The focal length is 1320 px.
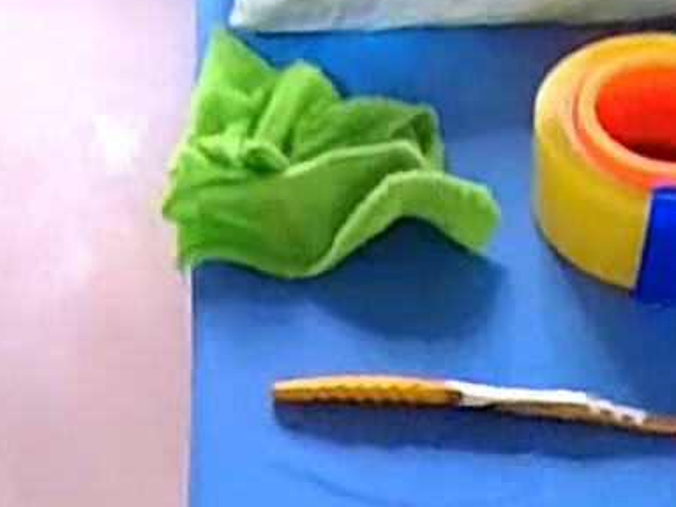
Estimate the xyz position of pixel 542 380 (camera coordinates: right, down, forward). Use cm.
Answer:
(7.4, 4.6, 47.6)

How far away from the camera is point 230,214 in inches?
20.79

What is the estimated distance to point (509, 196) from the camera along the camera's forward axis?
0.533 m

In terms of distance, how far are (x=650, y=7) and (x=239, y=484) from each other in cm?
29.2

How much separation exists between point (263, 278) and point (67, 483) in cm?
69.3

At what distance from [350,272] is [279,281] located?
2.8 centimetres

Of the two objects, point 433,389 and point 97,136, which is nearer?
point 433,389

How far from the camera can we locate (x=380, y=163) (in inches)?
20.58

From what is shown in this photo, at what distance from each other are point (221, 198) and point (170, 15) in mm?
1216

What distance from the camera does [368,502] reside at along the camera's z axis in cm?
44.7

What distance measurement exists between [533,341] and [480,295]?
3.0cm

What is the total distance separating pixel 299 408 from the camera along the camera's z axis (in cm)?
46.8

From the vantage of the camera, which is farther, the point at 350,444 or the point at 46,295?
the point at 46,295

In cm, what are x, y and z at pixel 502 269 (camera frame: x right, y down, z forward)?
(6.4, 0.6, 51.3)

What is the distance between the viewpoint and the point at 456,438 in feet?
1.522

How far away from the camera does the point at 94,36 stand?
1660 mm

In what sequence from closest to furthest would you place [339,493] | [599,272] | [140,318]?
[339,493], [599,272], [140,318]

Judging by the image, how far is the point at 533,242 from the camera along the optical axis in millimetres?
521

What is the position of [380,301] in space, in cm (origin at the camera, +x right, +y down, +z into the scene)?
(1.6, 1.8, 50.6)

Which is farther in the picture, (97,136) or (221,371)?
(97,136)

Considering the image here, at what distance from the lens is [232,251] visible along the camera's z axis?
20.65 inches

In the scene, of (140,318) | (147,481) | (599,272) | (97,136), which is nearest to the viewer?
(599,272)

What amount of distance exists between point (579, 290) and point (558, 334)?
0.082 feet
